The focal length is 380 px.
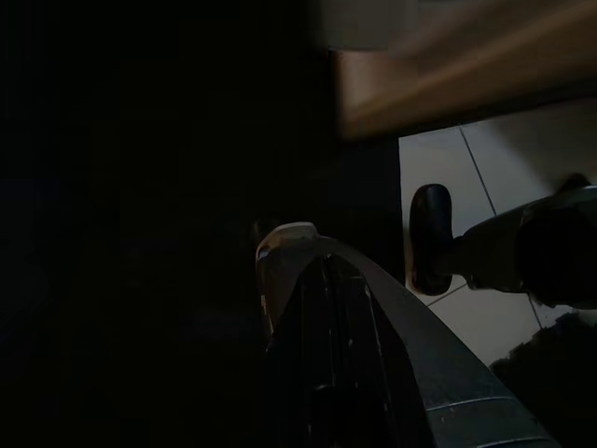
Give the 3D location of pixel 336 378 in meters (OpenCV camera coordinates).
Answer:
(0.006, 0.029, 0.068)

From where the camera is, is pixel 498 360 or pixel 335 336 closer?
pixel 335 336

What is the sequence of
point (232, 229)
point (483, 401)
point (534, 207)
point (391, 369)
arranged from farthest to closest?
point (232, 229), point (534, 207), point (483, 401), point (391, 369)

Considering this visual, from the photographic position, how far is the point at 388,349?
0.246 ft

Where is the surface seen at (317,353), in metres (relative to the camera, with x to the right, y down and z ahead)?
(0.003, 0.026, 0.072)

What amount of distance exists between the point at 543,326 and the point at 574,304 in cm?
44.5

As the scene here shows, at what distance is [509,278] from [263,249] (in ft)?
0.868

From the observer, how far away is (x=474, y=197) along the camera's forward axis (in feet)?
2.252

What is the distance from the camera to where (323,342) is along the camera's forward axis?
0.245 feet

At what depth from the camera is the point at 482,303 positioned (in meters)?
0.671

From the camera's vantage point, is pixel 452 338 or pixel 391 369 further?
pixel 452 338

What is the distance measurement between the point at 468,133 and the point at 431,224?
185 mm

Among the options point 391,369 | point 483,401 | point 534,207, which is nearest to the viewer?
point 391,369

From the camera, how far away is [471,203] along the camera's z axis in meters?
0.686

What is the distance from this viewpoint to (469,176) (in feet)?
2.235

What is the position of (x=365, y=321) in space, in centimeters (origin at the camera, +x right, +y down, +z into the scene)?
(1.4, 2.2, 8.1)

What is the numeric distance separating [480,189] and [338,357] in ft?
2.297

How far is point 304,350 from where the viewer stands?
0.240 ft

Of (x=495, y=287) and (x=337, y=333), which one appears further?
(x=495, y=287)

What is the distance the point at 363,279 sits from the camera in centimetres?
9.7

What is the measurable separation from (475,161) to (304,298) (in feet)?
2.242

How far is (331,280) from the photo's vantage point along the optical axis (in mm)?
93

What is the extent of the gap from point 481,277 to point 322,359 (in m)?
0.456
